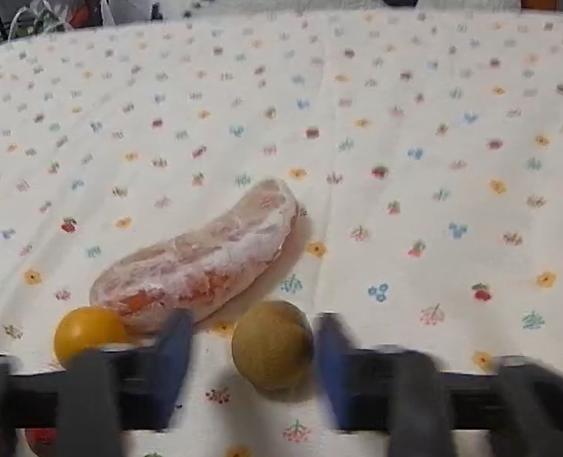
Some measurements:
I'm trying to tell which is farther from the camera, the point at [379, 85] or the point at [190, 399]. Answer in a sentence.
Of the two, the point at [379, 85] and the point at [190, 399], the farther is the point at [379, 85].
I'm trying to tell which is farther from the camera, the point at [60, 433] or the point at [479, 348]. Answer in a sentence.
Of the two, the point at [60, 433] and the point at [479, 348], the farther is the point at [479, 348].
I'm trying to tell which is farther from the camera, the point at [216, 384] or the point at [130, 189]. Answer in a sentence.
Of the two, the point at [216, 384] and the point at [130, 189], the farther is the point at [130, 189].
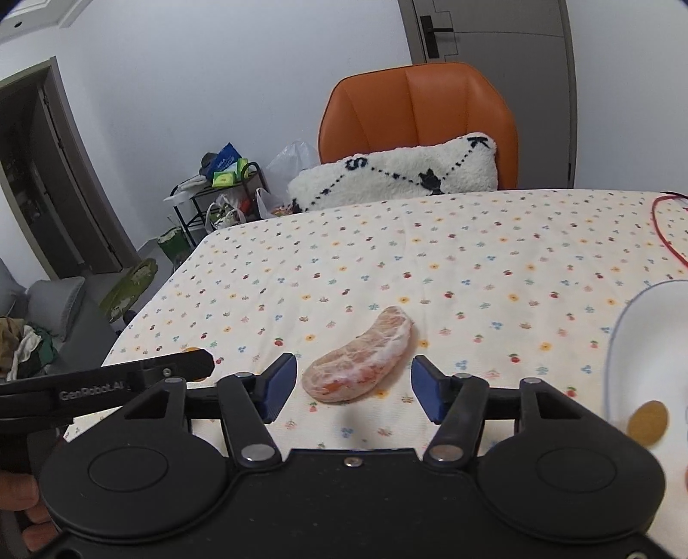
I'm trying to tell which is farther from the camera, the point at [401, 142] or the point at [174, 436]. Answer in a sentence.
Of the two, the point at [401, 142] and the point at [174, 436], the farther is the point at [401, 142].
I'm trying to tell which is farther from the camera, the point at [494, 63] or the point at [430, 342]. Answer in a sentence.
Of the two, the point at [494, 63] and the point at [430, 342], the farther is the point at [494, 63].
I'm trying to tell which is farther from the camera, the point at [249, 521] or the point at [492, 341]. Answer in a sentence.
Of the two, the point at [249, 521] and the point at [492, 341], the farther is the point at [492, 341].
